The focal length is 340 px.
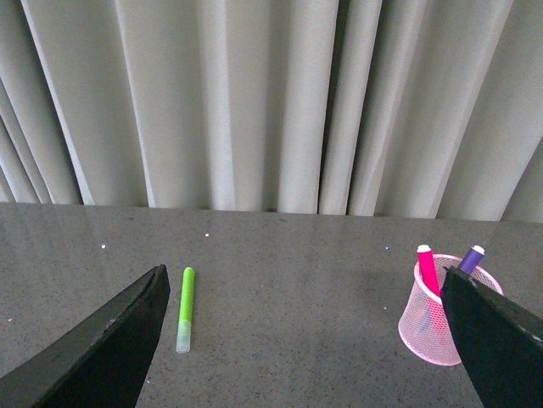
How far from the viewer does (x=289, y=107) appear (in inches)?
22.28

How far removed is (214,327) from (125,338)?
0.368 metres

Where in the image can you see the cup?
(433, 327)

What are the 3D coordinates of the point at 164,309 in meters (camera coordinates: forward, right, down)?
(0.098, -0.031, 0.029)

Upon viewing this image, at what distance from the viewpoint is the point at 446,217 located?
69.7 centimetres

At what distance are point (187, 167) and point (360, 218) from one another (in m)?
0.346

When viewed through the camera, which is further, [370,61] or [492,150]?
[492,150]

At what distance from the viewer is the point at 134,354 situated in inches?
3.14

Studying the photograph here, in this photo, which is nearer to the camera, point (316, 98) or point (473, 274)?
point (473, 274)

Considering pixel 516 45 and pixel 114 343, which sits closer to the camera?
pixel 114 343

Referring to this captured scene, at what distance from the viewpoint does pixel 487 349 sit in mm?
81

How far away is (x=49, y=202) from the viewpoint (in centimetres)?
66.1

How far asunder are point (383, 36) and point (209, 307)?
468 millimetres

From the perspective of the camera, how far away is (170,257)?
532 millimetres

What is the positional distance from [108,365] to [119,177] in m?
0.649

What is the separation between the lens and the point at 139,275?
0.495m

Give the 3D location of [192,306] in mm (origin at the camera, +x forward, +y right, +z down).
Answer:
(440, -103, 127)

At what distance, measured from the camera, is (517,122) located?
576 millimetres
